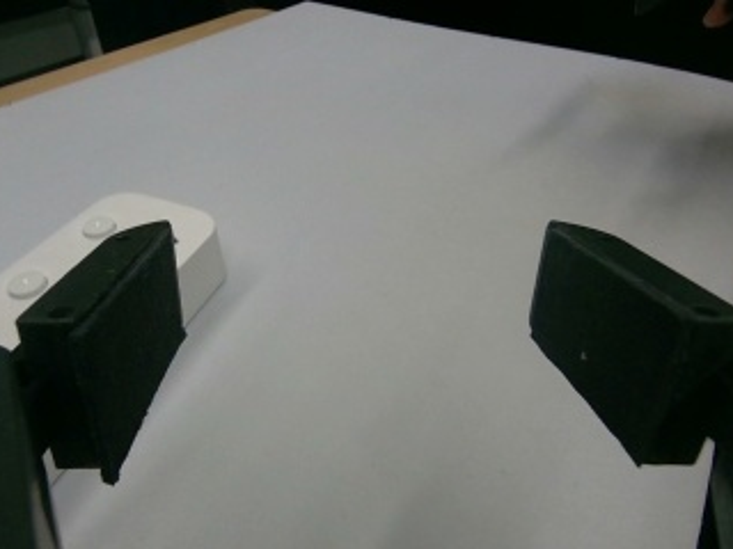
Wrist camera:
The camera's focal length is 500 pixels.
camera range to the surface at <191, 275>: 214 mm
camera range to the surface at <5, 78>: 1703 mm
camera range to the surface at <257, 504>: 162 mm
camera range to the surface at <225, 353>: 209 mm
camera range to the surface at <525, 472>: 178 mm
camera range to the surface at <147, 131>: 367 mm
